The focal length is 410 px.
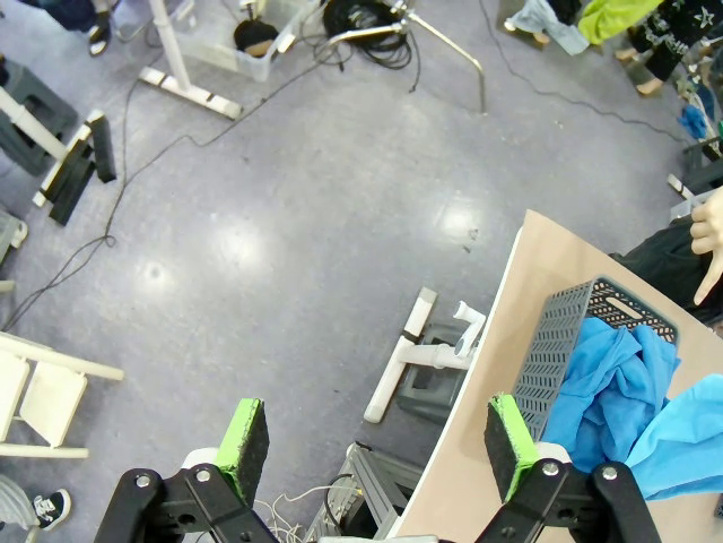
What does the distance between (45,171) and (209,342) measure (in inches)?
40.69

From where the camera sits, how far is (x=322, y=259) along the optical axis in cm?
144.1

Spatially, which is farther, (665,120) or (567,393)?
(665,120)

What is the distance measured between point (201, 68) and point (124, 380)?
1279mm

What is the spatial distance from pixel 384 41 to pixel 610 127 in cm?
123.6

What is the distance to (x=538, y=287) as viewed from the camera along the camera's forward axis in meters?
0.607

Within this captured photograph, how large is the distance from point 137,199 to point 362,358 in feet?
3.348

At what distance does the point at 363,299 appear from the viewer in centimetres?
143.9

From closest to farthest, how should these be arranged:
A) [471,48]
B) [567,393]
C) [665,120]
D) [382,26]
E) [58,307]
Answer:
1. [567,393]
2. [58,307]
3. [382,26]
4. [471,48]
5. [665,120]

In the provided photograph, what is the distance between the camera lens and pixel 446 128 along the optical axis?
1.605 meters

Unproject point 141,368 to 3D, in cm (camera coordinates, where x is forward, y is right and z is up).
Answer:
(128.3, -77.6, -33.8)

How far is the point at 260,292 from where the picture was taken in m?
1.391

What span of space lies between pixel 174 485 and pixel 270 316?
4.356ft

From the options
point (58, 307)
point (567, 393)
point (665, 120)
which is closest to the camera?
point (567, 393)

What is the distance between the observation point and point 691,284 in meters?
0.748

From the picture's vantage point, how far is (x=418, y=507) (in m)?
0.532

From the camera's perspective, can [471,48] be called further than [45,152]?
Yes

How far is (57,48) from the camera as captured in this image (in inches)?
55.68

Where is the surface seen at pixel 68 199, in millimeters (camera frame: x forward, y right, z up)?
(1270, -1119, 277)

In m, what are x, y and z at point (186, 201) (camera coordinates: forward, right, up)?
(1.402, -0.640, 0.258)

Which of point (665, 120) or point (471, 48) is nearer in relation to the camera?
point (471, 48)

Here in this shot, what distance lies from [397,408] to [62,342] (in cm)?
127.9

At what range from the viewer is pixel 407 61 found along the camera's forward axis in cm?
163.7
